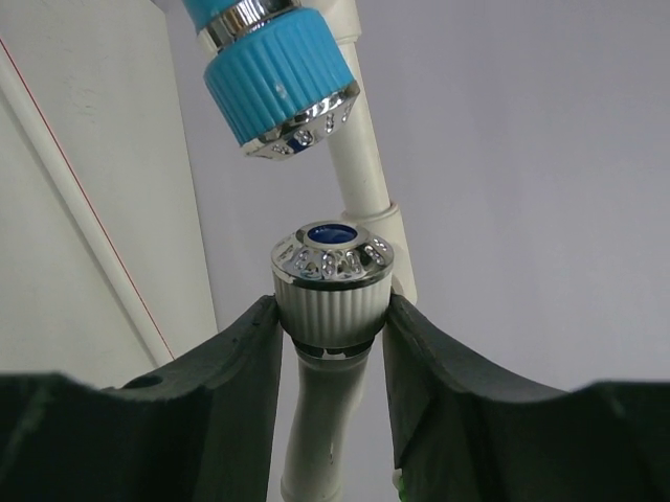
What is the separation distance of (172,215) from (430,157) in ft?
1.424

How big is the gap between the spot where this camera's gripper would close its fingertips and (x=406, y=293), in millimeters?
91

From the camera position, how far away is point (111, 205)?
1.786ft

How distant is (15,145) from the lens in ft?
1.403

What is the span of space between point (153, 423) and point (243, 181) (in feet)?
2.383

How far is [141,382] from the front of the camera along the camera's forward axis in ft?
0.237

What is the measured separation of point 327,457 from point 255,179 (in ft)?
2.096

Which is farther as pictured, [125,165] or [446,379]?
[125,165]

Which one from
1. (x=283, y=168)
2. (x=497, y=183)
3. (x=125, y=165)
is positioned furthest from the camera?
(x=283, y=168)

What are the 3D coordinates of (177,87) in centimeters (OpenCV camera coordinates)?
(-29.8, -31.8, 76.3)

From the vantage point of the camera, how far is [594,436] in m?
0.034

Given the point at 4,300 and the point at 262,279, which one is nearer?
the point at 4,300

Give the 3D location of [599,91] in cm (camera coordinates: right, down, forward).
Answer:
(39.1, -24.5, 60.1)

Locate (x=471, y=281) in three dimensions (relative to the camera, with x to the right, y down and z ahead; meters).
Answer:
(0.216, 0.040, 0.649)

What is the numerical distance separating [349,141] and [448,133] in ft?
1.641

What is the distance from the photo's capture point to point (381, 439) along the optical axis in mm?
690

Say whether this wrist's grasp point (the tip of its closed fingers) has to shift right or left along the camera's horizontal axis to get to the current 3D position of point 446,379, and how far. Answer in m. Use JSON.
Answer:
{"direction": "right", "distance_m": 0.021}

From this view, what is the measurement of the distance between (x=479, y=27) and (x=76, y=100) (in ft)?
1.950

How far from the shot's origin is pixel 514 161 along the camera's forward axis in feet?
2.067

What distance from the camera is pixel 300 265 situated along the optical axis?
0.404ft

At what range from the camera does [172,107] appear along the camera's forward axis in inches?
28.77

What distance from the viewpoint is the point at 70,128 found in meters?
0.502

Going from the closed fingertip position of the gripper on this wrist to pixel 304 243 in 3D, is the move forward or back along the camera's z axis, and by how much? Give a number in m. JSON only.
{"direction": "back", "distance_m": 0.020}

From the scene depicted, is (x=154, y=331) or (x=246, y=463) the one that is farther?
(x=154, y=331)

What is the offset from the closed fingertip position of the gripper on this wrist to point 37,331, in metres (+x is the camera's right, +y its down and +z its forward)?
(-0.304, 0.059, 0.264)

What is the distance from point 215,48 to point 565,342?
2.186 ft

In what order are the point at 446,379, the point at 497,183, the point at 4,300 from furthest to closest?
the point at 497,183 > the point at 4,300 > the point at 446,379
